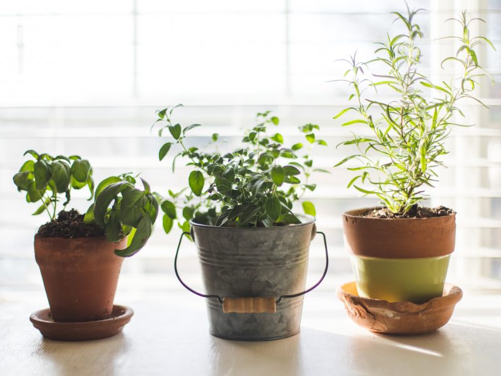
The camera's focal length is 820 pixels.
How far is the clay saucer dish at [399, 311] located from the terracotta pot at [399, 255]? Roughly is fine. 0.07 metres.
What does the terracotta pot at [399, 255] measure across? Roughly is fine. 0.13 metres.
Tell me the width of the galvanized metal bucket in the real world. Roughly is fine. 0.18 metres.
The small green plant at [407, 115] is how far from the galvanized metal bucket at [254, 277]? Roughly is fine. 0.30 metres.
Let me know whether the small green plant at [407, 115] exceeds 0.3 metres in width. No.
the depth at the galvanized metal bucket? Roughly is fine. 1.04 metres.
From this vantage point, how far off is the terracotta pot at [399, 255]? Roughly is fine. 1.06 metres.
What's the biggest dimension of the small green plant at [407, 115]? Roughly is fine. 0.28 metres.
